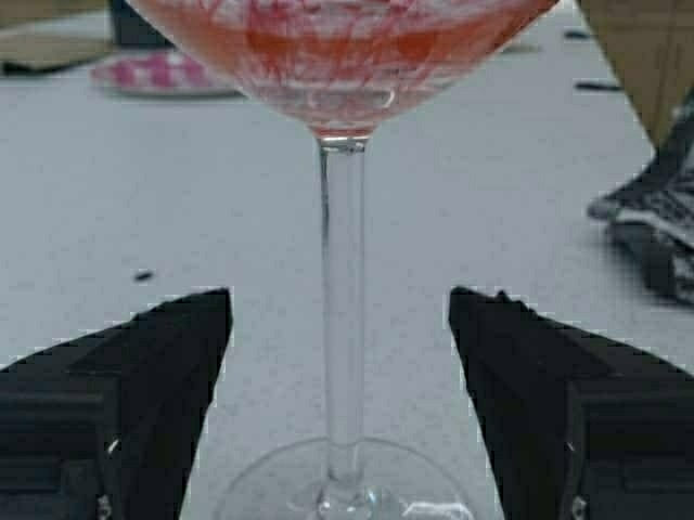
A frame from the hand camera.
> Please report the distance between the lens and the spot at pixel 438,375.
9.6 in.
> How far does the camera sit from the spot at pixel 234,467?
8.2 in.
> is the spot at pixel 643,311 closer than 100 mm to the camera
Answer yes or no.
No.
